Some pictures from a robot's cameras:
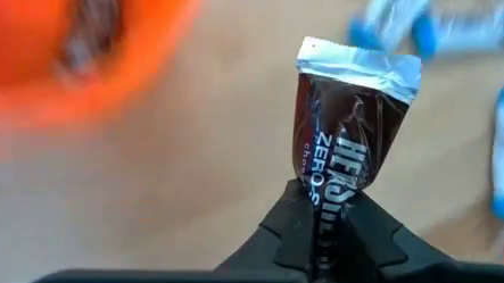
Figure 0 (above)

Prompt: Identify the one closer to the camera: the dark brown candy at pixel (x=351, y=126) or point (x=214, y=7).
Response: The dark brown candy at pixel (x=351, y=126)

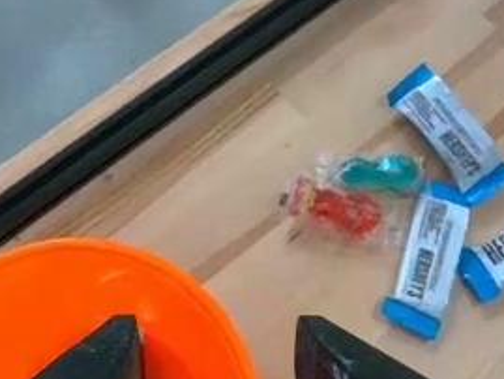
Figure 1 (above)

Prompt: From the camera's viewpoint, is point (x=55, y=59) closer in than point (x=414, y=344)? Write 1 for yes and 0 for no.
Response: 0

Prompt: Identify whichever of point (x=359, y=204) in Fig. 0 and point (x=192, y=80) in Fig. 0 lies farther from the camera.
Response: Point (x=192, y=80) in Fig. 0

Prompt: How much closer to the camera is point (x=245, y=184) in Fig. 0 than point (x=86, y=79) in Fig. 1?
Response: 115.5 centimeters

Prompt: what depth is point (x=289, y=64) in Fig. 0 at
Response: 23.9 centimeters

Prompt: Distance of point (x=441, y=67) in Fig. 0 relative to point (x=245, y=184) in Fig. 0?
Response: 16.7 centimeters

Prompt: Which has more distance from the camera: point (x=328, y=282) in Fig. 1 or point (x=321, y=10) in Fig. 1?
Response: Point (x=321, y=10) in Fig. 1

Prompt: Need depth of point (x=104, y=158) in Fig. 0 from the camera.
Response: 21.7 centimeters

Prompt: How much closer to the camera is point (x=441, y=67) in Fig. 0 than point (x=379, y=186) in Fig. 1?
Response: 12.9 centimeters

